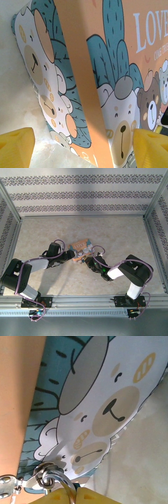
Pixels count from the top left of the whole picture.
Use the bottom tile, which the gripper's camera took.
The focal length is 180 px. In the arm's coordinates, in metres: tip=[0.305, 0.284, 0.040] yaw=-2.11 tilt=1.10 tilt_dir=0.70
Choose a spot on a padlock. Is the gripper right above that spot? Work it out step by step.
Padlock: pixel (65, 482)
Going straight down, the gripper lands at: (113, 485)
Gap right in the image ≈ 0.002 m
Gap up in the image ≈ 0.009 m
Image right, in the arm's axes = (cos(yaw), sin(yaw)) = (cos(-2.11), sin(-2.11)) = (-0.513, -0.858)
Image up, in the arm's axes = (-sin(yaw), cos(yaw)) = (0.858, -0.513)
Move = gap right * image right + gap up * image up = 0.002 * (-0.513, -0.858) + 0.009 * (0.858, -0.513) = (0.007, -0.006) m
Goal = tip + move = (0.305, 0.284) + (0.007, -0.006) = (0.312, 0.278) m
Length of the move = sqrt(0.007^2 + (-0.006)^2) = 0.009 m
Lined up (within 0.02 m)? 0.009 < 0.02, so yes
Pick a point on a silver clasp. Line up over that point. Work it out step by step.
Silver clasp: pixel (2, 486)
Going straight down, the gripper lands at: (113, 485)
Gap right in the image ≈ 0.002 m
Gap up in the image ≈ 0.015 m
Image right, in the arm's axes = (cos(yaw), sin(yaw)) = (cos(-2.11), sin(-2.11)) = (-0.513, -0.858)
Image up, in the arm's axes = (-sin(yaw), cos(yaw)) = (0.858, -0.513)
Move = gap right * image right + gap up * image up = 0.002 * (-0.513, -0.858) + 0.015 * (0.858, -0.513) = (0.012, -0.009) m
Goal = tip + move = (0.305, 0.284) + (0.012, -0.009) = (0.317, 0.275) m
Length of the move = sqrt(0.012^2 + (-0.009)^2) = 0.015 m
Already lined up (within 0.02 m)? 0.015 < 0.02, so yes
